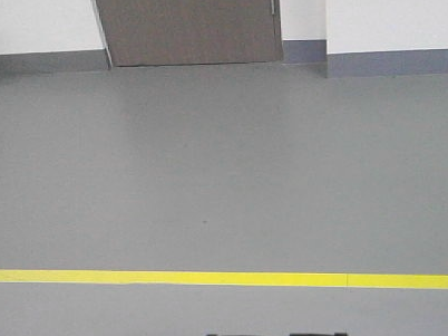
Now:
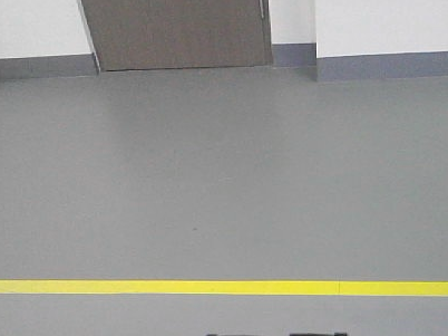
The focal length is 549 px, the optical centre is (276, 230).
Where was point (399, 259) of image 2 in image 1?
[406, 253]
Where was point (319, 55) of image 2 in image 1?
[329, 51]
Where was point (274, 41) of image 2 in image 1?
[285, 38]
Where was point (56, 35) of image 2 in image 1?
[69, 30]
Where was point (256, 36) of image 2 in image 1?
[267, 32]
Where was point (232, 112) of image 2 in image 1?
[242, 107]
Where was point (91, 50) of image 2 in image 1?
[104, 46]
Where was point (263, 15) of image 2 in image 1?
[274, 11]
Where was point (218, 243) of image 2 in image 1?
[229, 236]
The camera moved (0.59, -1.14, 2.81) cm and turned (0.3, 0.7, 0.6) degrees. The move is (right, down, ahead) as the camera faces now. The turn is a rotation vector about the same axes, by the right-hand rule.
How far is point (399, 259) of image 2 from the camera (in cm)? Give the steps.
Match in image 1: (406, 253)
Lens distortion: small
With the camera's turn undone = (406, 253) rotated by (-0.3, -0.7, -0.6) degrees = (399, 254)
Disparity in y = 254 - 259 = -5 px, too small to triangulate
Depth by eye ≈ 149.0 cm
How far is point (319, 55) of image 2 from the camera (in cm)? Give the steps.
Match in image 1: (329, 51)
Lens distortion: small
With the camera's turn undone = (329, 51) rotated by (-0.3, -0.7, -0.6) degrees = (320, 54)
Disparity in x = 320 - 319 = 1 px, too small to triangulate
Depth by eye ≈ 252.4 cm
